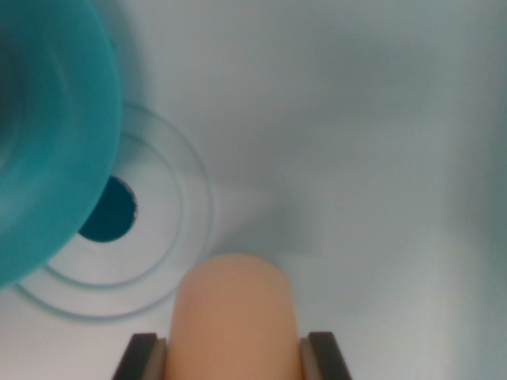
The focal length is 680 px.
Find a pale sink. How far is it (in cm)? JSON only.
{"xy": [366, 52], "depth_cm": 17.9}
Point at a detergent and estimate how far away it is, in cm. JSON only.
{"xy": [233, 314], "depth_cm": 14.0}
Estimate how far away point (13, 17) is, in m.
0.163
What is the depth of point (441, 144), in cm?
18.2
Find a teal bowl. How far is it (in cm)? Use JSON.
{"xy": [42, 130], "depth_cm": 16.6}
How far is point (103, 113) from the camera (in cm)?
16.5
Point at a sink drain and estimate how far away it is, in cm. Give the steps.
Position in the image: (109, 213)
Opposite edges: (97, 242), (128, 188)
Size in the image = √((128 - 97)² + (242 - 188)²) = 62 px
Physical size ≈ 1.6 cm
Depth = focal length × physical size / size in the image = 680 × 1.6 / 62 = 17.5 cm
